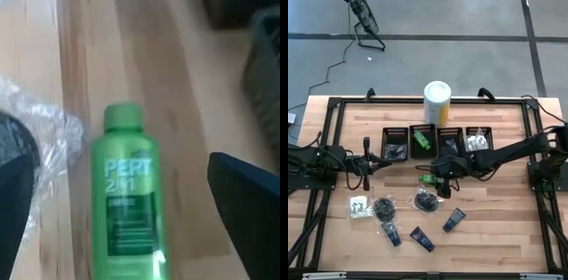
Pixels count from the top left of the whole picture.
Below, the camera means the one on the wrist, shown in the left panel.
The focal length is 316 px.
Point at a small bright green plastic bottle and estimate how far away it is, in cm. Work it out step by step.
Position in the image: (119, 193)
Edge pixels: (92, 193), (161, 193)
Apparent span = 161 - 92 = 69 px
True span ~ 3.6 cm
Distance from the camera = focal length * true span / apparent span = 316 * 3.6 / 69 = 16.5 cm
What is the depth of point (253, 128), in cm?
20.2
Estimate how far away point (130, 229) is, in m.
0.156
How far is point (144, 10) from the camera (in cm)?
23.8
